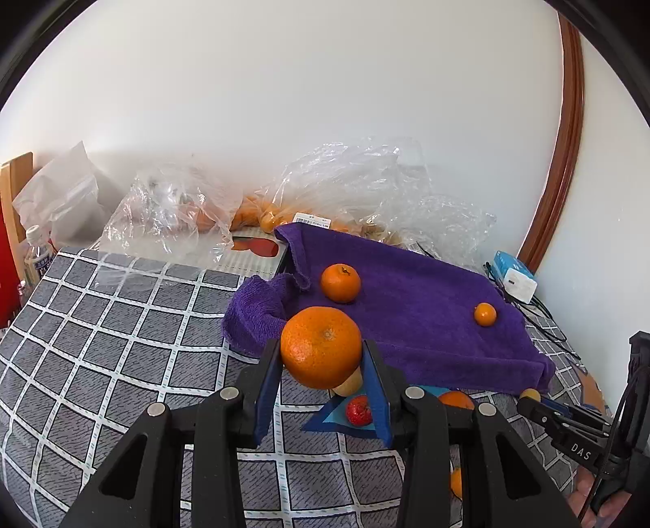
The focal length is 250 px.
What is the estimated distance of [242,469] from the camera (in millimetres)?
110

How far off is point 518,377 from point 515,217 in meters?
0.52

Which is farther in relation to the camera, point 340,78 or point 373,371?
point 340,78

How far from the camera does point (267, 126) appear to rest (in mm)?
372

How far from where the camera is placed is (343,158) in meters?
0.37

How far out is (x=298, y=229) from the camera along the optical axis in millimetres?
321

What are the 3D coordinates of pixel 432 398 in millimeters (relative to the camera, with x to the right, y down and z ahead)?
(37, 39, 71)

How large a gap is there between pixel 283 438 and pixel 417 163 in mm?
487

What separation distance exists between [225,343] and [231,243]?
0.10 m

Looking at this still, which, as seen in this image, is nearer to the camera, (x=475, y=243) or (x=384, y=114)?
(x=384, y=114)

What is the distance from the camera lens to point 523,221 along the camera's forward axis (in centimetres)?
51.1

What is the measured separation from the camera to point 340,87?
0.34 m

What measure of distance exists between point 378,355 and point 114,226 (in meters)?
0.31

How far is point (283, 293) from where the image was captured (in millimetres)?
213

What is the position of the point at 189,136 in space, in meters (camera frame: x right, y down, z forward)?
(-0.243, -0.271, 0.359)

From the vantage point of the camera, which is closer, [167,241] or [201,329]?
[201,329]

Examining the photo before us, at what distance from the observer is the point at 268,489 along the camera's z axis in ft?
0.34

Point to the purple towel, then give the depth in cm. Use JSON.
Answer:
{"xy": [406, 301], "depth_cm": 30.1}
